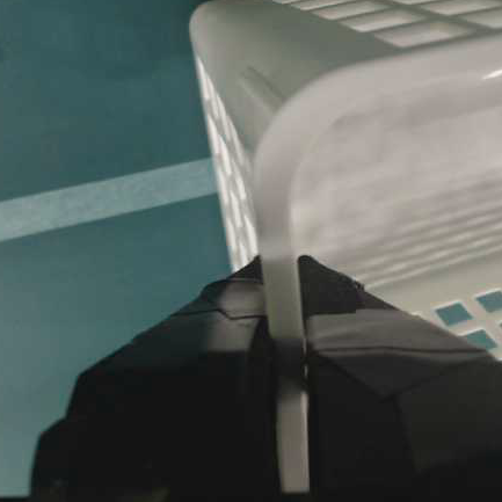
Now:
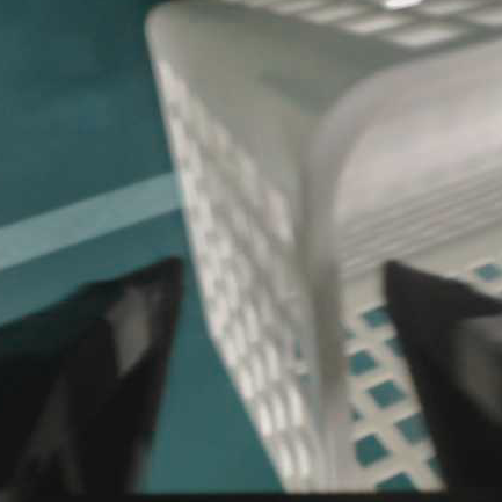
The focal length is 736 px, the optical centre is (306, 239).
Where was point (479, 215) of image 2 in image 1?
out of view
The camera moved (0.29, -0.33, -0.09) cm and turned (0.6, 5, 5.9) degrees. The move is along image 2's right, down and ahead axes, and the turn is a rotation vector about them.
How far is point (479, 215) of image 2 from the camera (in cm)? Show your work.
Same point in image 1: out of view, so can't triangulate
Depth by eye ≈ 27.5 cm
